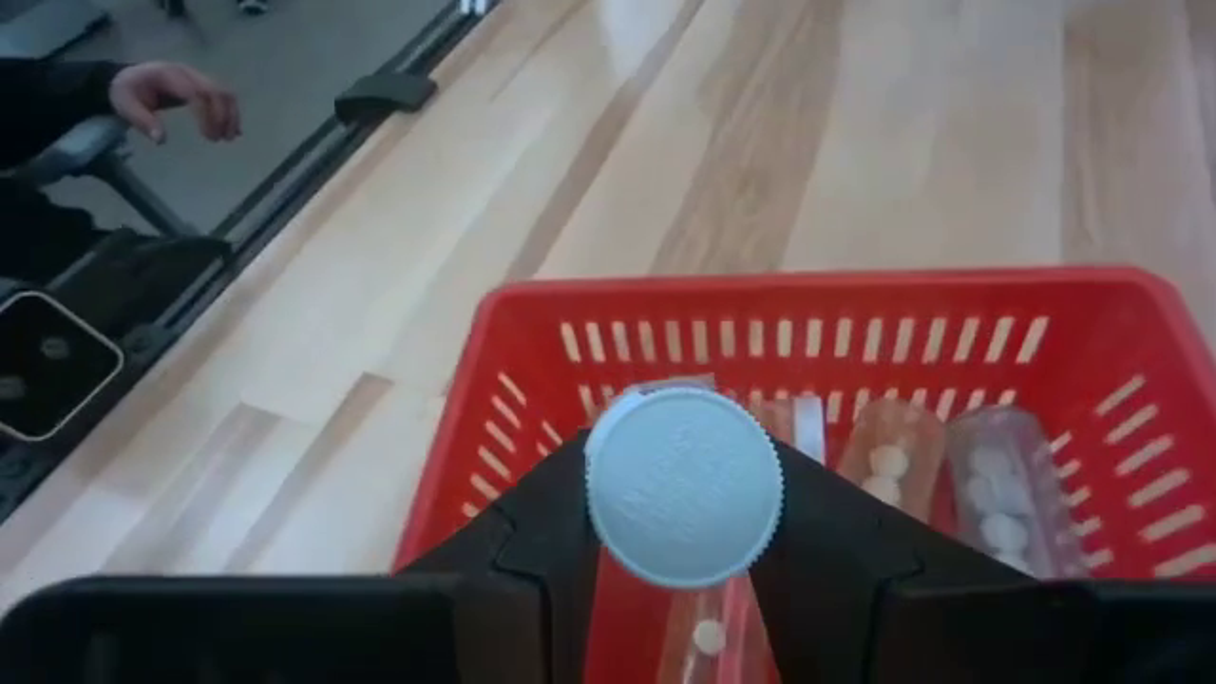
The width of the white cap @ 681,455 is 2.5 centimeters.
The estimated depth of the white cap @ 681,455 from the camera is 7.9 centimeters.
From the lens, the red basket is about 14.1 centimeters away.
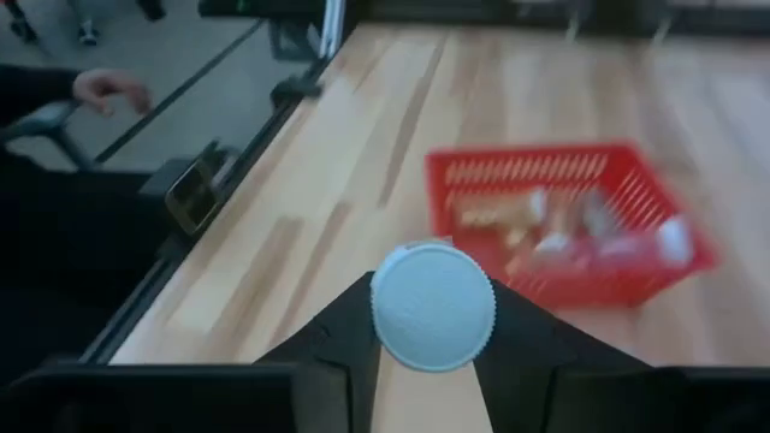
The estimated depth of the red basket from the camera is 29.4 centimeters.
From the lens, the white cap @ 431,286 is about 8.0 centimeters away.
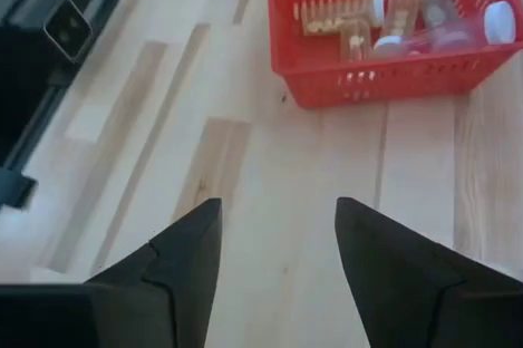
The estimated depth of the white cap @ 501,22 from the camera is 21.4 centimeters.
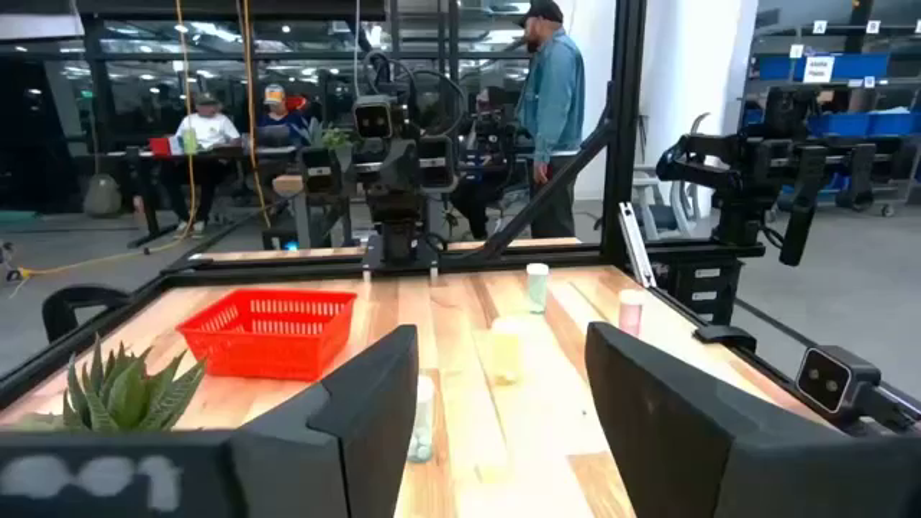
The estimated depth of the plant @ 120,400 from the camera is 26.9 centimeters.
